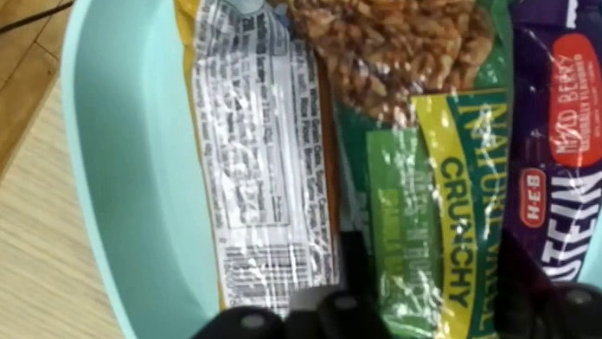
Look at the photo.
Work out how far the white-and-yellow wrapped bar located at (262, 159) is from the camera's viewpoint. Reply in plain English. Roughly 17.8 centimetres.
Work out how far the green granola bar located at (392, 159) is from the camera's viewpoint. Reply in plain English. Roughly 14.3 centimetres.
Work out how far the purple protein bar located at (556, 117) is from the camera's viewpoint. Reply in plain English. Roughly 17.6 centimetres.
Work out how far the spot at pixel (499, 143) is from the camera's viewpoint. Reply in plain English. Roughly 14.3 centimetres.
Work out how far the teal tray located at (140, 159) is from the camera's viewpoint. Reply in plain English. Roughly 21.2 centimetres.
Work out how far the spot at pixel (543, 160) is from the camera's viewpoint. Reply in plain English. Roughly 18.0 centimetres.
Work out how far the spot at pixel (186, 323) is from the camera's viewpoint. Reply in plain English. Approximately 22.6 centimetres.
